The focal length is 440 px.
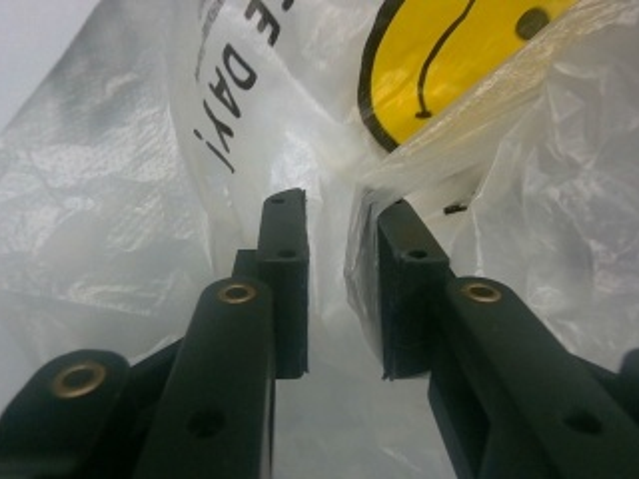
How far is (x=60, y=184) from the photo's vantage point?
4.51 inches

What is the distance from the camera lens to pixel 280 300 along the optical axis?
8.3 centimetres

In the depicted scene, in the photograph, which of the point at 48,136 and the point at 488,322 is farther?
the point at 48,136

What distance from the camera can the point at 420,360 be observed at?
8.5 cm

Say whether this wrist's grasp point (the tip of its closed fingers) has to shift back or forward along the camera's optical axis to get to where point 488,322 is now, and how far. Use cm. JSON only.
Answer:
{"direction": "back", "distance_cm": 4.0}

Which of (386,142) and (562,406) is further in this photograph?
(386,142)

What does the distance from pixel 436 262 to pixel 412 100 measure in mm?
92

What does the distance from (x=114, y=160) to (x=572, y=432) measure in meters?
0.122

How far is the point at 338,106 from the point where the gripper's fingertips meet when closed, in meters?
0.061

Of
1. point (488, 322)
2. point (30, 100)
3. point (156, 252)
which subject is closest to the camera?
point (488, 322)

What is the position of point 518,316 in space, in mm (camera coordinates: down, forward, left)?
(12, 70, -32)

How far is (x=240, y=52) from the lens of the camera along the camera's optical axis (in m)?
0.143

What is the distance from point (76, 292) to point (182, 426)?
0.070 m

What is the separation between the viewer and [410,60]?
15.2cm

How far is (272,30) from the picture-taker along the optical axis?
0.144 m

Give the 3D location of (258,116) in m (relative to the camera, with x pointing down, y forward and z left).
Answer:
(-0.041, 0.145, 0.021)

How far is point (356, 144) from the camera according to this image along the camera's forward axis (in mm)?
150

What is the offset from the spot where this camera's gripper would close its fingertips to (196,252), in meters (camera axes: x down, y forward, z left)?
(0.008, 0.007, 0.034)

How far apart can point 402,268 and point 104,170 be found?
0.292 feet

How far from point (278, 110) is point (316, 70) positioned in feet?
0.064

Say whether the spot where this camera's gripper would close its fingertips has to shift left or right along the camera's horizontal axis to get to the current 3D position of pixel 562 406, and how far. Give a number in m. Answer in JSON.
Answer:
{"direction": "right", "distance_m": 0.028}

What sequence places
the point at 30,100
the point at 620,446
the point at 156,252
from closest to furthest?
the point at 620,446 → the point at 156,252 → the point at 30,100

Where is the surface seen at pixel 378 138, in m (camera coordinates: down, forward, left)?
(-0.035, 0.153, -0.021)

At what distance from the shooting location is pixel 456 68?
0.153m

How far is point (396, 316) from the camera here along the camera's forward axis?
82 millimetres
